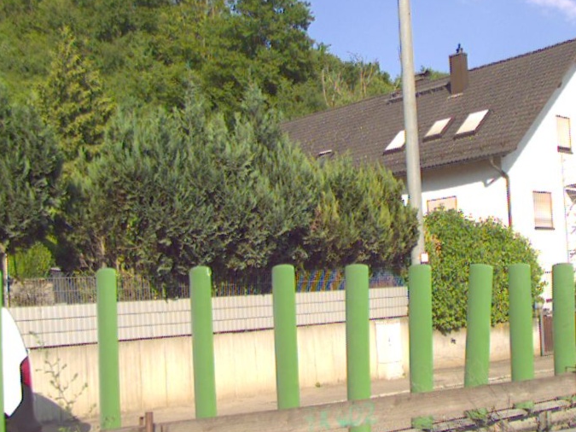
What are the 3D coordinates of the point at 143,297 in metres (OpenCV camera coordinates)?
(-2.44, 1.33, 14.17)

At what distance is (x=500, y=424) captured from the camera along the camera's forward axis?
19.8ft

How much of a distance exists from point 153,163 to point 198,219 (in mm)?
1121

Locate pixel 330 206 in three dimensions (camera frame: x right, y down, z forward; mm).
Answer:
(785, -166, 15980)

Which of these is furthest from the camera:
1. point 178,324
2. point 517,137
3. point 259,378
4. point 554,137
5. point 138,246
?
point 554,137

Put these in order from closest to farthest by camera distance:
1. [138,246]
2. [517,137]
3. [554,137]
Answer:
[138,246] → [517,137] → [554,137]

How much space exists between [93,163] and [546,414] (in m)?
9.29

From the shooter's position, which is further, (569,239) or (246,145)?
(569,239)

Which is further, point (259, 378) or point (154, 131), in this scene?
point (259, 378)

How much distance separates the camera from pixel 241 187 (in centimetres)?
1423

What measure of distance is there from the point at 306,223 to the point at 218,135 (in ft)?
8.01

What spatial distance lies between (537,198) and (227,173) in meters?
18.4

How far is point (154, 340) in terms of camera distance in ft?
45.5

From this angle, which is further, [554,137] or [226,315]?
[554,137]

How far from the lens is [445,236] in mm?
19294

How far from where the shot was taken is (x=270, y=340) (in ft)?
50.9

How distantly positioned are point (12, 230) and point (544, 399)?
7.99m

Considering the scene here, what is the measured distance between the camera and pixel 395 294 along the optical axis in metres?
17.9

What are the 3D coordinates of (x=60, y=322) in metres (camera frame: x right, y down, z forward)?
(-3.51, 1.56, 12.81)

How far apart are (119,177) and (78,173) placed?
1.30 metres

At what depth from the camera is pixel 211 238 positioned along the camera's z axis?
553 inches

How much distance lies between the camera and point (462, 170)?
96.7 feet

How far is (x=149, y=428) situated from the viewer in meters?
11.6
